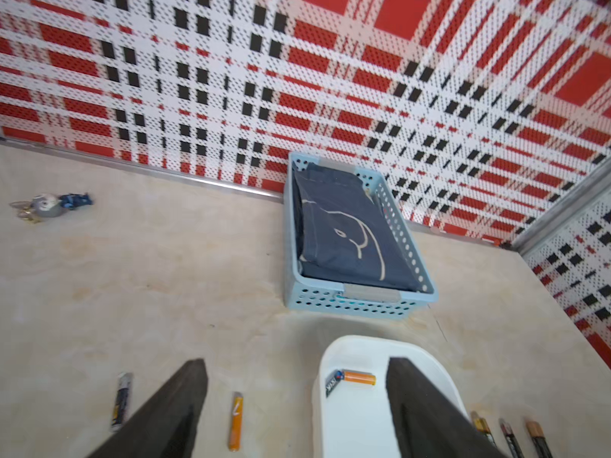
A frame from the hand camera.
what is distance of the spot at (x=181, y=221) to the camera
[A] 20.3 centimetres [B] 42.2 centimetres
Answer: B
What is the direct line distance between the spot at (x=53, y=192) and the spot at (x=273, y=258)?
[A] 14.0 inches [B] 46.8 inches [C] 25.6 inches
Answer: A
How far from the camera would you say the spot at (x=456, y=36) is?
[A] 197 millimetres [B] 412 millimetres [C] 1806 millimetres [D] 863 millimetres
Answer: B
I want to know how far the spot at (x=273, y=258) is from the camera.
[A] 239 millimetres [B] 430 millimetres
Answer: B
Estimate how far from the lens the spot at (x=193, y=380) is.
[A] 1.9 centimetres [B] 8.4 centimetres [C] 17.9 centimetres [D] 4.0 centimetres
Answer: B
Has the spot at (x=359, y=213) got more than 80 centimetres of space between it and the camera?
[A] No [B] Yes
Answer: A
